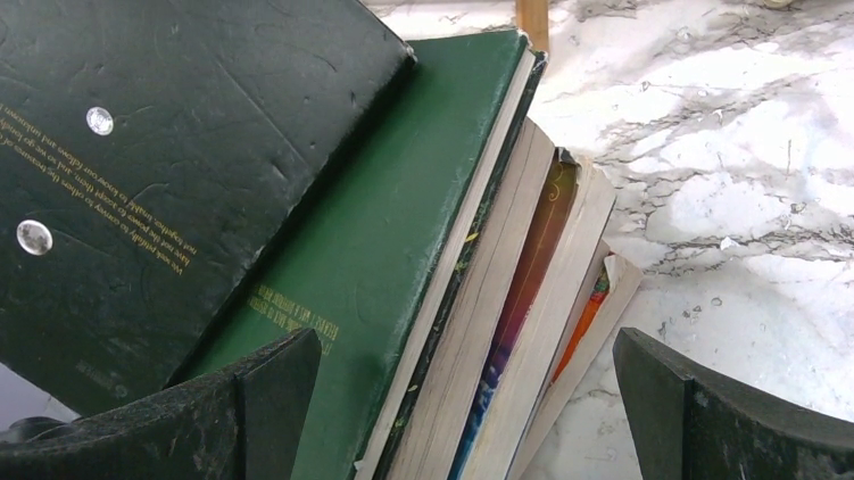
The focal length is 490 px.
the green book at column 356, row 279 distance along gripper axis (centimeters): 3
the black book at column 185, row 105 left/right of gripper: left
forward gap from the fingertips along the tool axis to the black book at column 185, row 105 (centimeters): 8
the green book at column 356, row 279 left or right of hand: left
